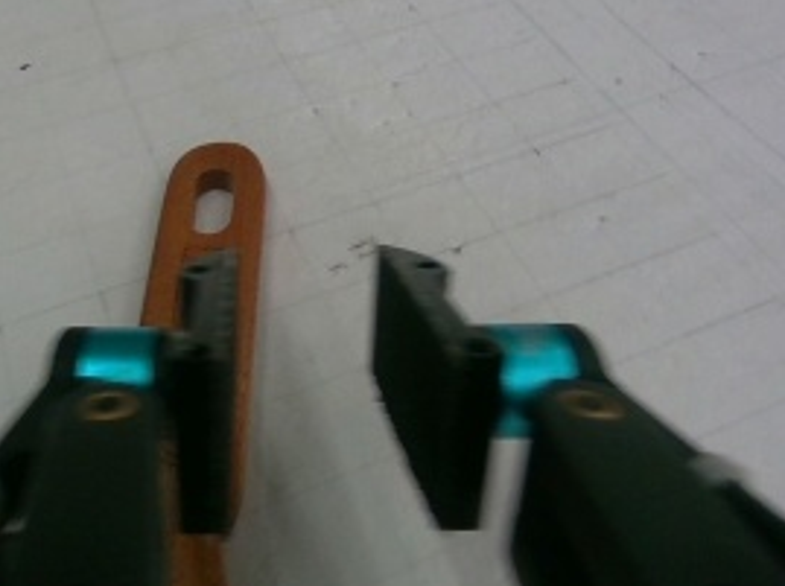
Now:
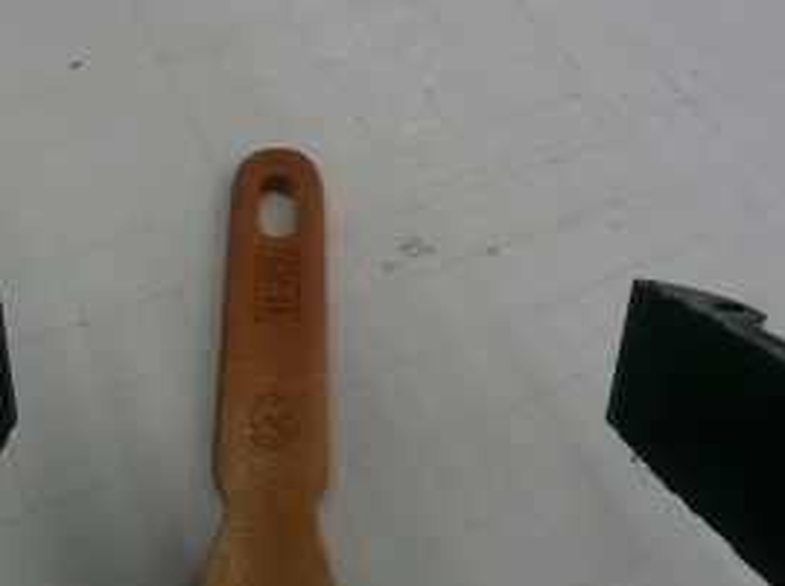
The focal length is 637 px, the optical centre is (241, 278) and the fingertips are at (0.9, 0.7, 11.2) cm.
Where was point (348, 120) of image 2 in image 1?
[305, 115]
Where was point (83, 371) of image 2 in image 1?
out of view
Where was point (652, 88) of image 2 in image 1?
[651, 73]
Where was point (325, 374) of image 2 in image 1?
[248, 383]
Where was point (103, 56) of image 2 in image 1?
[54, 58]
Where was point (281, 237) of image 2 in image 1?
[213, 234]
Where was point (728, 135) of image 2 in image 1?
[740, 120]
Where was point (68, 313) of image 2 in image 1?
out of view
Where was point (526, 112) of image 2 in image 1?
[505, 101]
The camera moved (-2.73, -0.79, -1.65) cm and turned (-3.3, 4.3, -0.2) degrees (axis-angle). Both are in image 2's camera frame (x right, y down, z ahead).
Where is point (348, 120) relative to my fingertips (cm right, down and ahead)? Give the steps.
Same point in image 1: (305, 115)
Lens distortion: small
Corrected for the turn = (305, 115) rotated by (3.3, -4.3, 0.2) degrees = (258, 76)
Parallax in x = 258 - 348 = -90 px
Pixels from centre = 258 - 241 = 17 px
Depth = (focal length * move right - pixels from centre * move ahead) / parallax = (637 * (-2.73) - 17 * (-1.65)) / (-90) = (-1739.01 - (-28.05)) / (-90) = -1710.96 / (-90) = 19.0 cm
Right of the camera = (x - centre x) * depth / focal length = (348 - 241) * 19.0 / 637 = 3.2 cm
Down from the camera = (y - centre y) * depth / focal length = (120 - 278) * 19.0 / 637 = -4.7 cm
Offset = (right, down, depth) - fingertips = (3.2, -4.7, 19.0) - (0.9, 0.7, 11.2) = (2.3, -5.4, 7.8) cm
Between the fingers? no
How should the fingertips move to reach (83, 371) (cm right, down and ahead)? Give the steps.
Same point in image 1: out of view, so can't triangulate
Estimated depth ≈ 15.0 cm
Right of the camera = (x - centre x) * depth / focal length = (83 - 241) * 15.0 / 637 = -3.7 cm
Down from the camera = (y - centre y) * depth / focal length = (371 - 278) * 15.0 / 637 = 2.2 cm
Offset = (right, down, depth) - fingertips = (-3.7, 2.2, 15.0) - (0.9, 0.7, 11.2) = (-4.6, 1.5, 3.8) cm
Between the fingers? no
